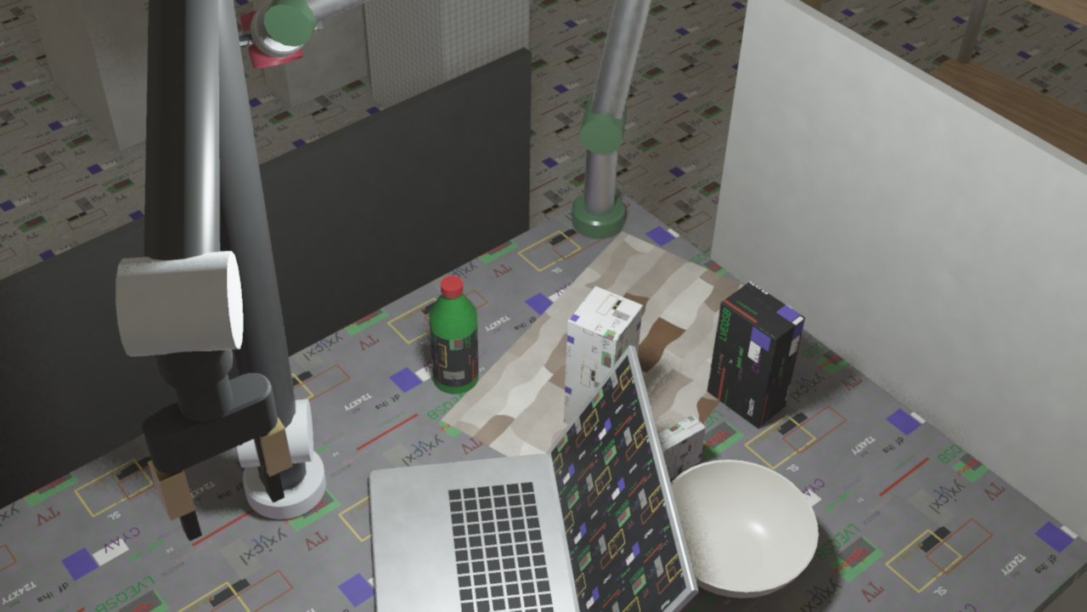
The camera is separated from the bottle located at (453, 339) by 1.76 m.
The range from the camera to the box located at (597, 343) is 1.66 m.
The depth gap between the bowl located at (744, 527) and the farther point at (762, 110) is 0.56 m.
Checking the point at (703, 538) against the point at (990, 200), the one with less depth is the point at (703, 538).
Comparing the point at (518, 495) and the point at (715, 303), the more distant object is the point at (715, 303).
